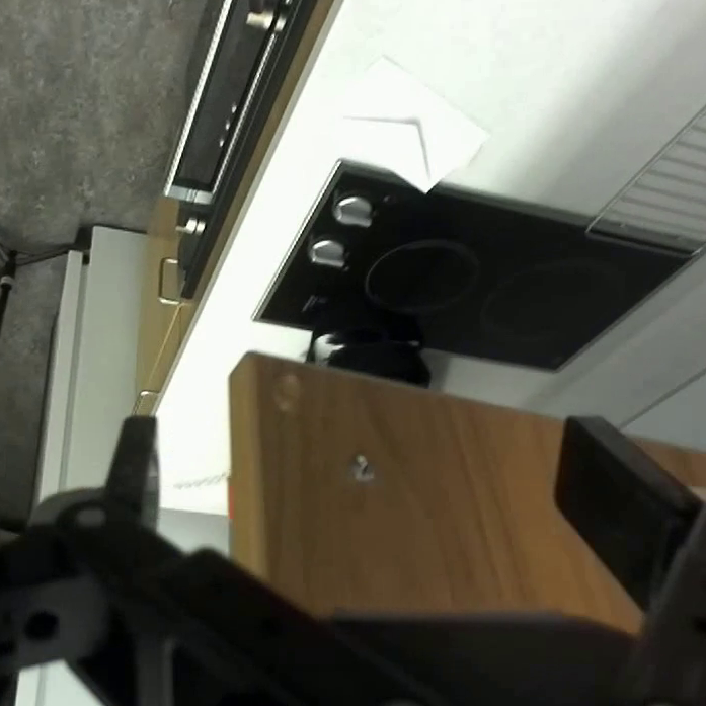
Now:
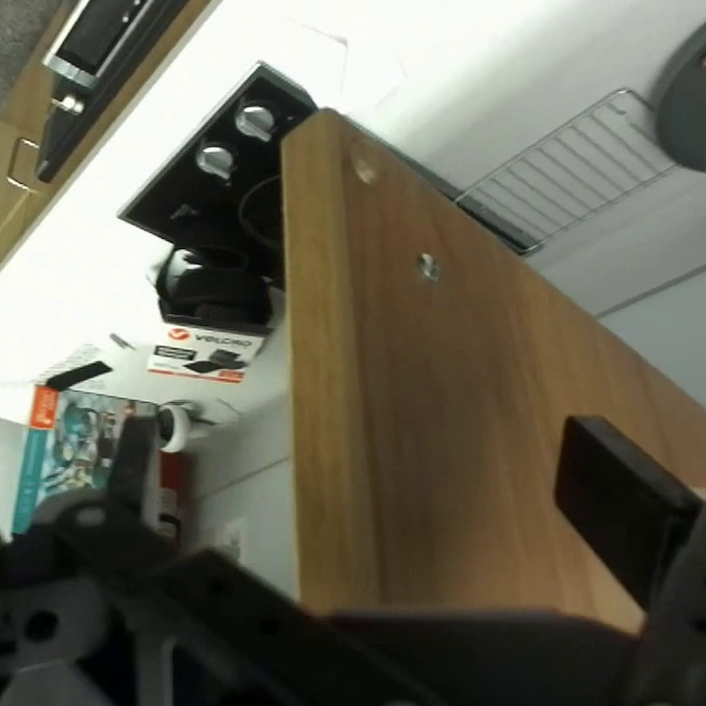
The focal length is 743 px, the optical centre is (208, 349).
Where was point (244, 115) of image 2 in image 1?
[340, 209]
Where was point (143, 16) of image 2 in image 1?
[238, 134]
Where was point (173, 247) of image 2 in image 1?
[313, 334]
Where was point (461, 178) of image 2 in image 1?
[587, 206]
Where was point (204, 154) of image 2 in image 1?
[314, 250]
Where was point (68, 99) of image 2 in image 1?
[190, 222]
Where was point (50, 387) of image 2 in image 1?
hidden
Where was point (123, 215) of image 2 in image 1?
[257, 317]
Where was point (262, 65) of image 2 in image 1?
[344, 161]
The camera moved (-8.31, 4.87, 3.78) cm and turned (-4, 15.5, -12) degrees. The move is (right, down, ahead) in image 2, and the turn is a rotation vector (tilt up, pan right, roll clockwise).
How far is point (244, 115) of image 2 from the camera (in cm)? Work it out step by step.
In image 1: (340, 209)
Lens distortion: small
Without the rotation = (340, 209) rotated by (4, -15.5, 12) degrees = (171, 167)
Parallax in x = 171 - 244 = -73 px
Pixels from centre = 171 - 208 = -37 px
Depth = (focal length × move right - pixels from centre × move ahead) / parallax = (743 × (-8.31) - (-37) × 3.78) / (-73) = (-6174.33 - (-139.86)) / (-73) = -6034.47 / (-73) = 82.7 cm
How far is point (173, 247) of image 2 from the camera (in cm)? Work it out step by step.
In image 1: (313, 334)
Lens distortion: small
Without the rotation = (313, 334) rotated by (4, -15.5, 12) degrees = (118, 283)
Parallax in x = 118 - 173 = -55 px
Pixels from centre = 118 - 208 = -90 px
Depth = (focal length × move right - pixels from centre × move ahead) / parallax = (743 × (-8.31) - (-90) × 3.78) / (-55) = (-6174.33 - (-340.2)) / (-55) = -5834.13 / (-55) = 106.1 cm
